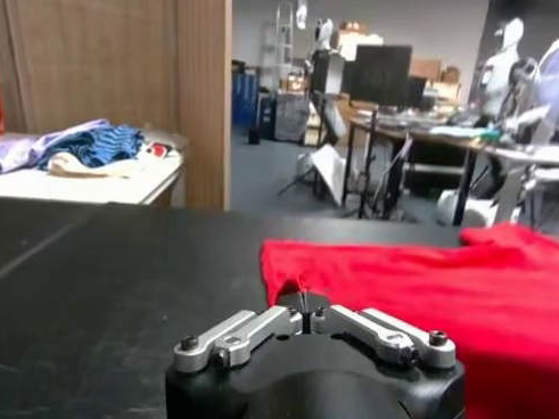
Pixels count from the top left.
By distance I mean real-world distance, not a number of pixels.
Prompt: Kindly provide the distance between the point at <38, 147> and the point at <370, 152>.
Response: approximately 194 centimeters

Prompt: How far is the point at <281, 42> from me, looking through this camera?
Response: approximately 746 centimeters

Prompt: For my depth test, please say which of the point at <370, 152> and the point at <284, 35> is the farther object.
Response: the point at <284, 35>

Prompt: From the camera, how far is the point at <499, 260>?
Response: approximately 49 centimeters

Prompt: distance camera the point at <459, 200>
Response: approximately 238 centimeters

